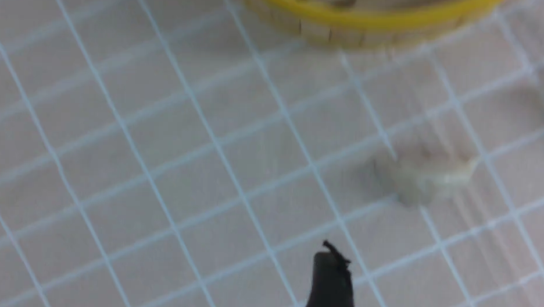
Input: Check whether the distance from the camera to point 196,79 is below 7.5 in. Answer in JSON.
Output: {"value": false}
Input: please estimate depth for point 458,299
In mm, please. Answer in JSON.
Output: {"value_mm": 325}
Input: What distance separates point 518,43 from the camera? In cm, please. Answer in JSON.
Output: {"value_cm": 33.3}
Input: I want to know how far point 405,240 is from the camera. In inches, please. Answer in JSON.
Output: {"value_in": 12.9}
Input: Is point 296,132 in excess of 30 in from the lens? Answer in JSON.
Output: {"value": false}
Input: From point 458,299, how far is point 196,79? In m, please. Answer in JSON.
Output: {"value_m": 0.214}
